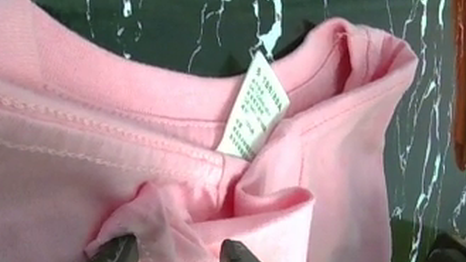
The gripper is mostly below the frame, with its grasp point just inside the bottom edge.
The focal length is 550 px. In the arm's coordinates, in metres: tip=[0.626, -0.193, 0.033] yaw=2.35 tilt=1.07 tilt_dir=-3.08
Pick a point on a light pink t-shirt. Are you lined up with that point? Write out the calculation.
Light pink t-shirt: at (44, 146)
Going straight down, the gripper lands at: (172, 252)
Offset right in the picture ≈ -0.038 m
Offset up in the picture ≈ 0.030 m
Picture right, in the arm's axes = (cos(yaw), sin(yaw)) = (cos(2.35), sin(2.35)) = (-0.703, 0.711)
Picture up, in the arm's axes = (-sin(yaw), cos(yaw)) = (-0.711, -0.703)
Move = offset right × picture right + offset up × picture up = -0.038 × (-0.703, 0.711) + 0.030 × (-0.711, -0.703) = (0.005, -0.048) m
Goal = tip + move = (0.626, -0.193) + (0.005, -0.048) = (0.631, -0.241) m
Distance to move = √(0.005² + (-0.048)²) = 0.048 m
Lined up (within 0.02 m)? 0.048 ≥ 0.02, so no
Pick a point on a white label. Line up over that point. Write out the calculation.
White label: at (261, 104)
Going straight down, the gripper lands at: (172, 252)
Offset right in the picture ≈ 0.050 m
Offset up in the picture ≈ 0.039 m
Picture right, in the arm's axes = (cos(yaw), sin(yaw)) = (cos(2.35), sin(2.35)) = (-0.703, 0.711)
Picture up, in the arm's axes = (-sin(yaw), cos(yaw)) = (-0.711, -0.703)
Move = offset right × picture right + offset up × picture up = 0.050 × (-0.703, 0.711) + 0.039 × (-0.711, -0.703) = (-0.063, 0.008) m
Goal = tip + move = (0.626, -0.193) + (-0.063, 0.008) = (0.563, -0.185) m
Distance to move = √((-0.063)² + 0.008²) = 0.064 m
Lined up before moving (within 0.02 m)? 0.064 ≥ 0.02, so no
